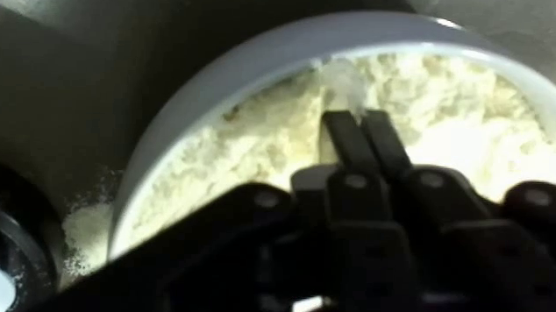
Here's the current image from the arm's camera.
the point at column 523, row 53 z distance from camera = 26 centimeters
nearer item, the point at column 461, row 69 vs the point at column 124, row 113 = the point at column 461, row 69
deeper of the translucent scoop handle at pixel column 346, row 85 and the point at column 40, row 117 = the point at column 40, row 117
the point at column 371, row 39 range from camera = 17 centimeters
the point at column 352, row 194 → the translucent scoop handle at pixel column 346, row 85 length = 5 centimeters
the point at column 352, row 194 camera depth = 13 centimeters
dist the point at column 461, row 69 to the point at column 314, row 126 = 4 centimeters
